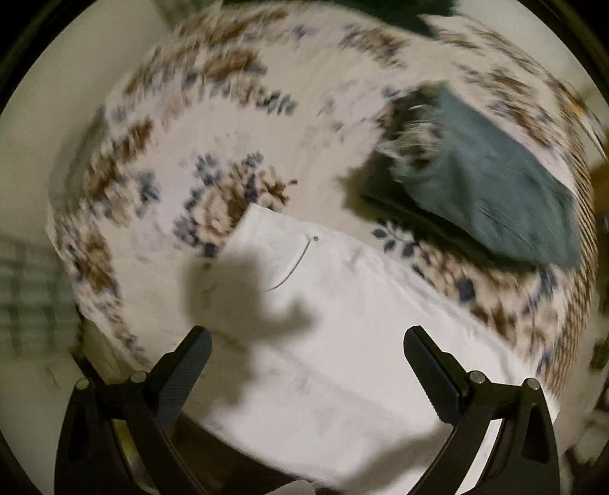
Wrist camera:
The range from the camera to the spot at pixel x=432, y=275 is 29 cm.
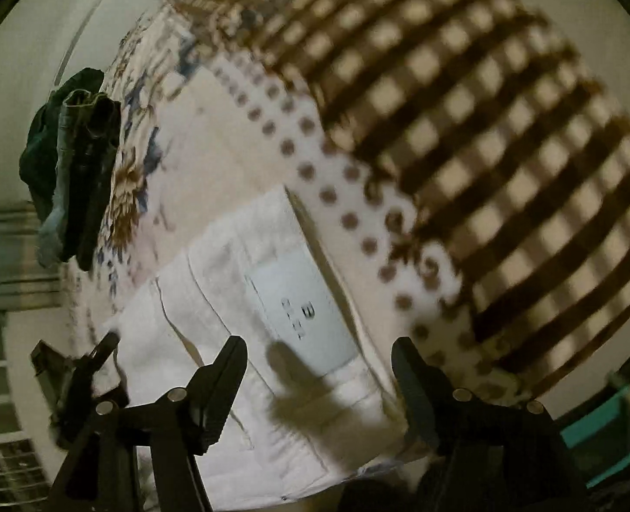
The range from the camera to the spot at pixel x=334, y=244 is 16 cm.
